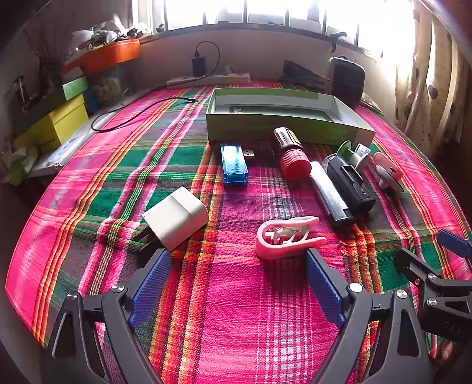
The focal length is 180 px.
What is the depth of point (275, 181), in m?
0.170
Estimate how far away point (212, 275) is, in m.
0.110
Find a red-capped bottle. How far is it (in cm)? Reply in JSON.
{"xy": [294, 163], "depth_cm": 15.0}
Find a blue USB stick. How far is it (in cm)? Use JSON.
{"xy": [235, 169], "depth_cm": 15.8}
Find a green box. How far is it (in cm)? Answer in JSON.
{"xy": [328, 125], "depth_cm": 20.0}
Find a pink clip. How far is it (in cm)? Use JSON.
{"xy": [274, 244], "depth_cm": 11.5}
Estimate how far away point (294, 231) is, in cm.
11.7
